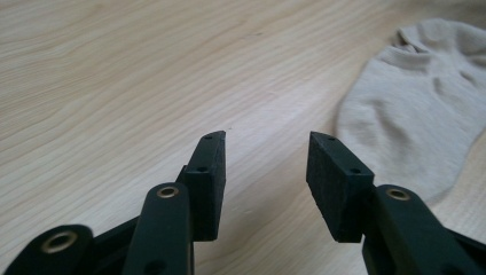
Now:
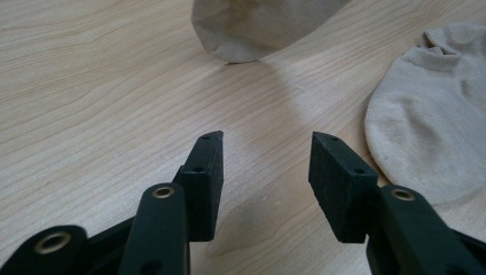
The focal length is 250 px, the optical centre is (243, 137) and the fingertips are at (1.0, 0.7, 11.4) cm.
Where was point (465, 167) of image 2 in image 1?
[435, 168]
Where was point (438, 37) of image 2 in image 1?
[411, 34]
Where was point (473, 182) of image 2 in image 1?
[443, 182]
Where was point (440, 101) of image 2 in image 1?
[412, 101]
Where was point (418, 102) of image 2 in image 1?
[389, 103]
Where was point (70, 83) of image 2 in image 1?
[42, 99]
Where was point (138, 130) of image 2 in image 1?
[111, 144]
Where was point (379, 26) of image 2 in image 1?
[355, 25]
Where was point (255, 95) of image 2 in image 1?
[227, 103]
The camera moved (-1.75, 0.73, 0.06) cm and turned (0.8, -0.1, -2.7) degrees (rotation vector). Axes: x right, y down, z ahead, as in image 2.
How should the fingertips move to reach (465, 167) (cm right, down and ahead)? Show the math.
Match in image 1: (435, 168)
Lens distortion: small
With the camera's turn undone = (435, 168) rotated by (-0.8, 0.1, 2.7) degrees = (434, 181)
Shift in x = 434 - 465 = -31 px
Pixels from centre = 434 - 243 = 191 px
Depth = (focal length · move right - pixels from centre · move ahead) / shift = (250 · (-1.75) - 191 · 0.06) / (-31) = (-437.5 - 11.46) / (-31) = -448.96 / (-31) = 14.5 cm
Right of the camera ≈ 13.1 cm
Down from the camera ≈ 1.8 cm
From the fingertips = (right, down, depth) - fingertips = (13.1, 1.8, 14.5) - (1.0, 0.7, 11.4) = (12.1, 1.1, 3.1) cm
Would the fingertips close on that exact spot? no
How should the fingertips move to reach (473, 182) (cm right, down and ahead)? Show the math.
Match in image 1: (443, 182)
Lens distortion: small
With the camera's turn undone = (443, 182) rotated by (-0.8, 0.1, 2.7) degrees = (442, 195)
Shift in x = 442 - 473 = -31 px
Pixels from centre = 442 - 243 = 199 px
Depth = (focal length · move right - pixels from centre · move ahead) / shift = (250 · (-1.75) - 199 · 0.06) / (-31) = (-437.5 - 11.94) / (-31) = -449.44 / (-31) = 14.5 cm
Right of the camera ≈ 13.5 cm
Down from the camera ≈ 2.6 cm
From the fingertips = (right, down, depth) - fingertips = (13.5, 2.6, 14.5) - (1.0, 0.7, 11.4) = (12.5, 1.9, 3.1) cm
Would the fingertips close on that exact spot? no
